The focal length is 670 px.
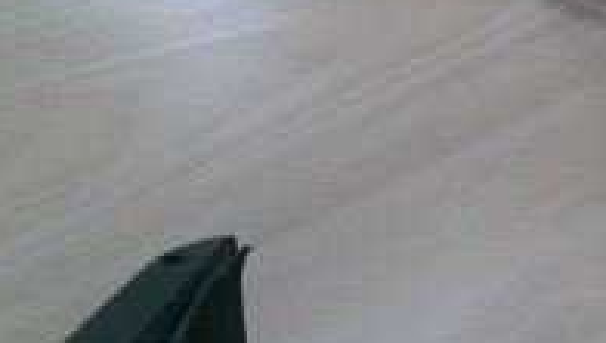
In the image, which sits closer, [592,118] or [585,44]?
[592,118]

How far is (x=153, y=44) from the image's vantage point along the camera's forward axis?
8.42 inches

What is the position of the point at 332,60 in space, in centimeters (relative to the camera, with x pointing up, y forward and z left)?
(3.4, 21.0, -1.0)

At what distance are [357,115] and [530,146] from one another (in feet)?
0.166

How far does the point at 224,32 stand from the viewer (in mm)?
218

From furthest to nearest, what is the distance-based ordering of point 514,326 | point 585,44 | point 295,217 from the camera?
point 585,44 → point 295,217 → point 514,326

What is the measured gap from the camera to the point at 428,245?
6.52 inches

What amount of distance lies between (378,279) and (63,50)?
11.6 cm

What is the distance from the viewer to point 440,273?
0.526ft

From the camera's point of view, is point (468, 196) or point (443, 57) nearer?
point (468, 196)

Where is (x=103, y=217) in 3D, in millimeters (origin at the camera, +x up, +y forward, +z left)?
(-12, 173, 47)

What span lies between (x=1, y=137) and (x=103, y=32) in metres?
0.046

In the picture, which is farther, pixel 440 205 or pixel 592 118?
pixel 592 118

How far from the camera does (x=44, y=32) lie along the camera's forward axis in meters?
0.217

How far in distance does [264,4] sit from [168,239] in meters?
0.093

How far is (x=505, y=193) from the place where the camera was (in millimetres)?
176

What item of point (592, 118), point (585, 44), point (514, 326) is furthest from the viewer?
point (585, 44)

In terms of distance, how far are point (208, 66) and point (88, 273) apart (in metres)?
0.073

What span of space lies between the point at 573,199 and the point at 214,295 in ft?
0.407

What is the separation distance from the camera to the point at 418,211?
17.2 cm

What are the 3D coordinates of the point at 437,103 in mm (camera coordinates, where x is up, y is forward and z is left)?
(20, 198, -40)

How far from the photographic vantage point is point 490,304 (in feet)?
0.506

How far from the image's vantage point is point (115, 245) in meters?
0.168
